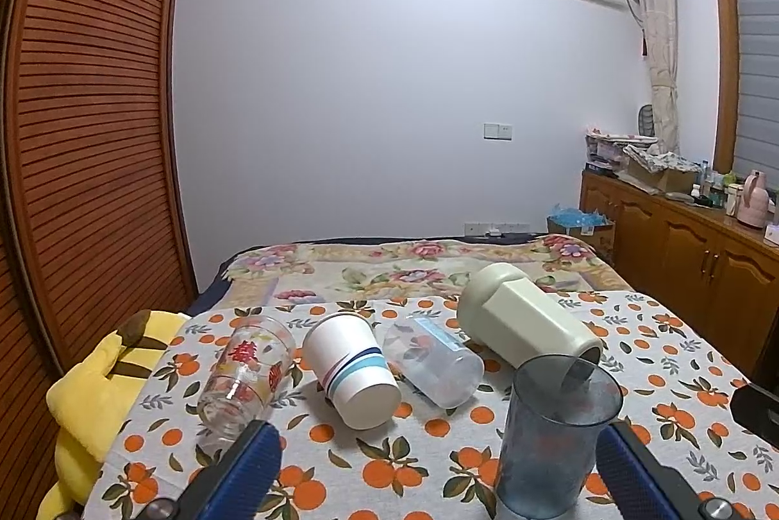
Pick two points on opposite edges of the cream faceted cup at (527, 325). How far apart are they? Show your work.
Real size ≈ 7.5 cm
Edges: (501, 357), (551, 297)
Size in pixels = √((551 − 501)² + (357 − 297)²) = 78 px
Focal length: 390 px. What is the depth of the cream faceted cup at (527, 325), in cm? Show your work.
Depth = focal length × real size ÷ size in pixels = 390 × 7.5 ÷ 78 = 37.5 cm
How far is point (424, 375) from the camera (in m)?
0.329
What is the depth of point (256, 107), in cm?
179.9
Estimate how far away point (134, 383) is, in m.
0.467
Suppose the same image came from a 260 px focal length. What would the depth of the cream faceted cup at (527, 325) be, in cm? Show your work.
Depth = focal length × real size ÷ size in pixels = 260 × 7.5 ÷ 78 = 25.0 cm
